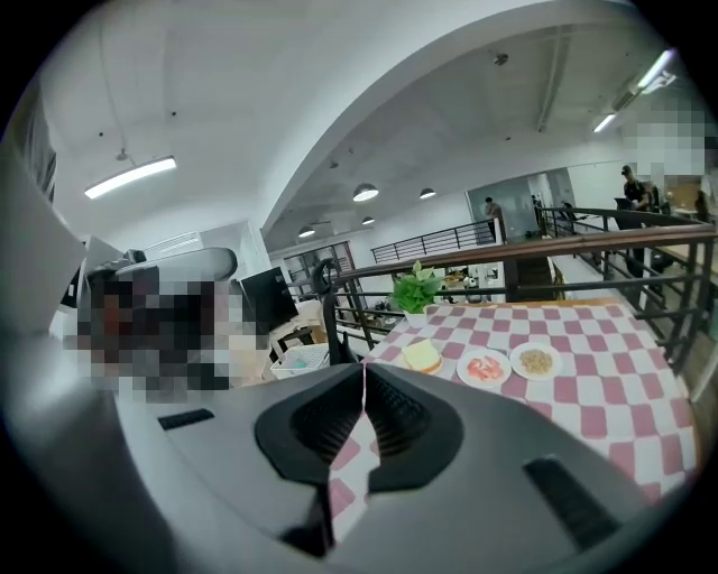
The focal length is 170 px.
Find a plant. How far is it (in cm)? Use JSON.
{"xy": [415, 292], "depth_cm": 60.1}
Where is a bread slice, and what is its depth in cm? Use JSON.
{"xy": [422, 358], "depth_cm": 50.0}
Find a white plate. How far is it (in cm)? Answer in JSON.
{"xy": [477, 353], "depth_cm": 44.8}
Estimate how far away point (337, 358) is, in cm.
79.4
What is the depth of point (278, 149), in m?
1.651
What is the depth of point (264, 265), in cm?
290.1
